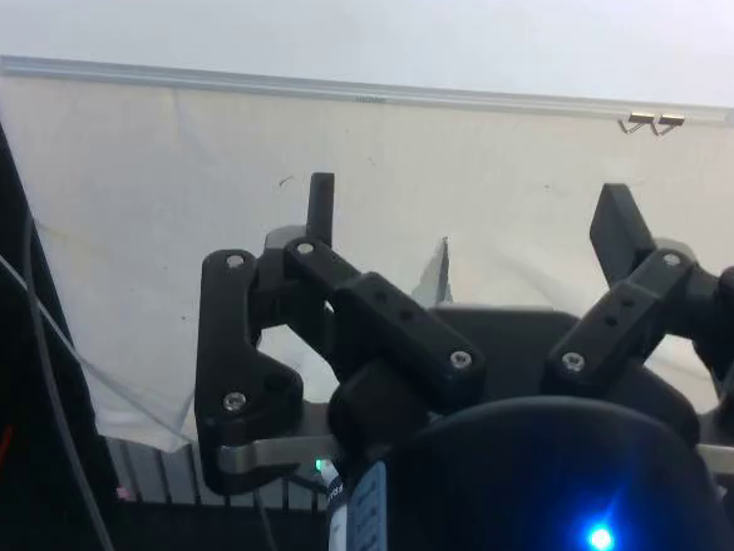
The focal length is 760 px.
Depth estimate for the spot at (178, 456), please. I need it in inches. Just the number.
38.4
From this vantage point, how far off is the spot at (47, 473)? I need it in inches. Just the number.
43.5
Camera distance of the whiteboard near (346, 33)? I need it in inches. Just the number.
21.8
